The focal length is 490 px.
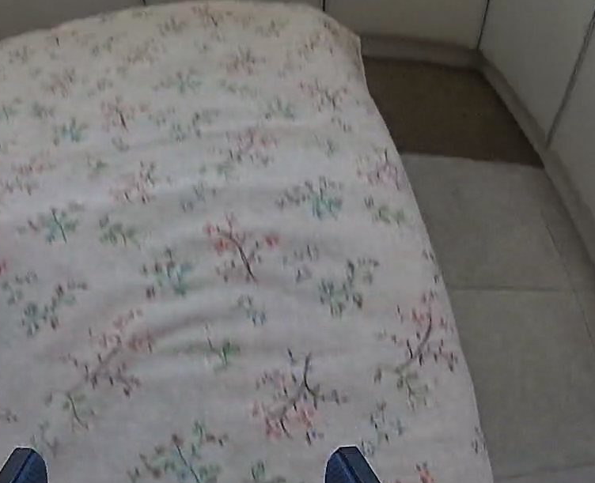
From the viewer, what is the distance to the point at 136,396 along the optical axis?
0.265 meters

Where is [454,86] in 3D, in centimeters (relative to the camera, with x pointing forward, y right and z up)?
(115.2, 40.9, 39.9)

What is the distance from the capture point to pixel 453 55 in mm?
1185

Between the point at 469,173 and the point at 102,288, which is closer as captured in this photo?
the point at 102,288

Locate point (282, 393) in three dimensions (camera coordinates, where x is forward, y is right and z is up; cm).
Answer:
(27.6, -0.7, -8.8)

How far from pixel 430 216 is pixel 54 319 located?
685mm

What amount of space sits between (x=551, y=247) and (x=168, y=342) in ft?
2.574

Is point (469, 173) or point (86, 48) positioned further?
point (469, 173)

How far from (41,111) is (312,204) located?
31.0 cm

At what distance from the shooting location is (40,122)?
0.443 metres

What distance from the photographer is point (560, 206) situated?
910 millimetres

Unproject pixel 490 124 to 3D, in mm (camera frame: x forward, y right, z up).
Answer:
(1061, 459, 285)

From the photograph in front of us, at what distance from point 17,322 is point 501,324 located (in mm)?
668

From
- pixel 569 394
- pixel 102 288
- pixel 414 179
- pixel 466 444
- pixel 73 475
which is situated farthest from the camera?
pixel 414 179

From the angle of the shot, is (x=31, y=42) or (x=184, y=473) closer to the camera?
(x=184, y=473)

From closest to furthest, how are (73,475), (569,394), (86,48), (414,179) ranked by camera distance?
(73,475) < (86,48) < (569,394) < (414,179)

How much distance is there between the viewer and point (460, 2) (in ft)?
3.433

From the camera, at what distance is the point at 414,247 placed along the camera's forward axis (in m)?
0.356

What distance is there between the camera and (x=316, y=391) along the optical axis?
10.95 inches

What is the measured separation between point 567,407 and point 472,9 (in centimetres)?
91.4

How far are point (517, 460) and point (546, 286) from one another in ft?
1.043

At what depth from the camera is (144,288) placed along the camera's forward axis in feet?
1.033

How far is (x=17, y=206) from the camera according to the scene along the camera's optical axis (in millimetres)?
361
